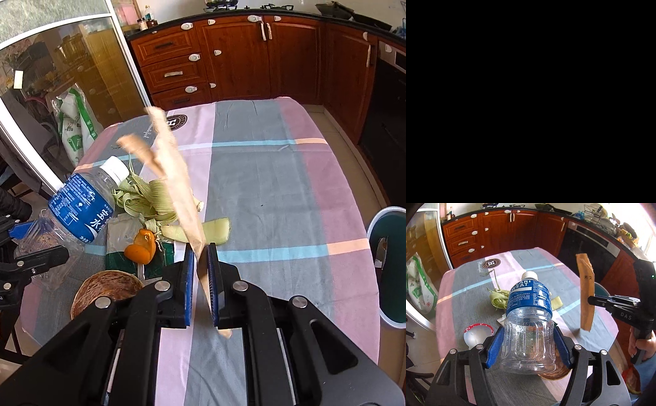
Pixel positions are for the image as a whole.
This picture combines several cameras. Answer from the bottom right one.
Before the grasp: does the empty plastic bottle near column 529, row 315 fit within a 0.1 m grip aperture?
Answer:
Yes
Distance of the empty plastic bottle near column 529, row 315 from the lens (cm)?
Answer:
The empty plastic bottle near column 529, row 315 lies at roughly 11.4 cm from the camera.
